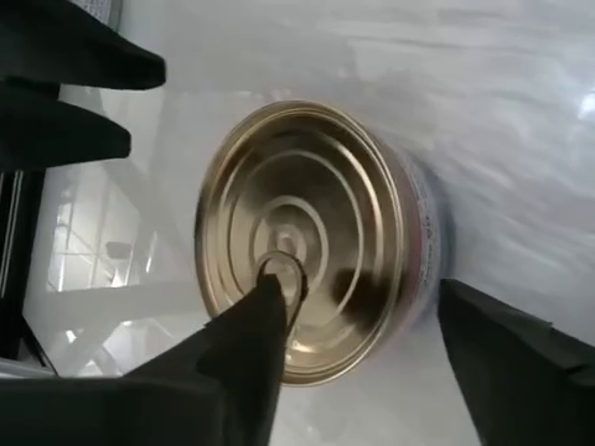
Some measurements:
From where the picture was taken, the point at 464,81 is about 0.13 m away.
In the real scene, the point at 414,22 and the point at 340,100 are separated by 0.04 m, point to point.
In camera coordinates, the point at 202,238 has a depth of 0.14 m.
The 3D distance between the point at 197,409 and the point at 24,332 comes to 0.46 m.
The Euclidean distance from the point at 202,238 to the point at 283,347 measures 0.06 m.
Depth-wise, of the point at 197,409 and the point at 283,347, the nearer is the point at 197,409.
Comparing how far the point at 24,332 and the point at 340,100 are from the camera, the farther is the point at 24,332.
